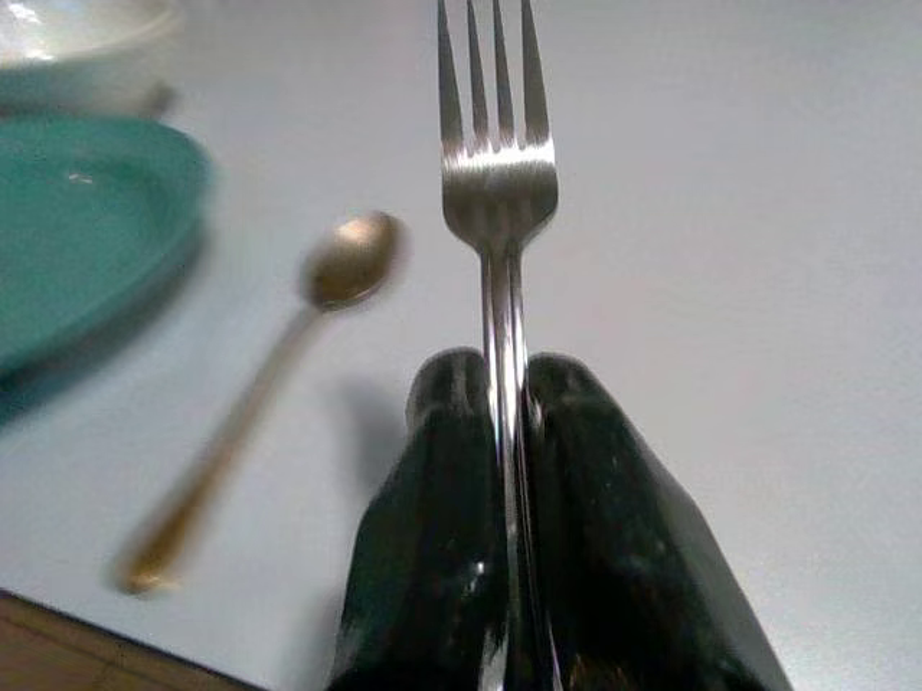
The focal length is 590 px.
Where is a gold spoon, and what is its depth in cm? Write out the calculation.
Position in the image: (350, 269)
Endpoints: (120, 584), (385, 214)
Size in pixels = √((385 − 120)² + (584 − 214)²) = 455 px
True size ≈ 16.4 cm
Depth = focal length × true size ÷ size in pixels = 590 × 16.4 ÷ 455 = 21.3 cm
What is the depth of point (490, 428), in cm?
7.6
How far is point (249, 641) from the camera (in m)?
0.139
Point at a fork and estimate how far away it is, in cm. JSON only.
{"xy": [497, 179], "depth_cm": 11.7}
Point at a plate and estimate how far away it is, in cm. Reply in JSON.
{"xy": [101, 193], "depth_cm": 26.2}
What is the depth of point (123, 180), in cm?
26.1
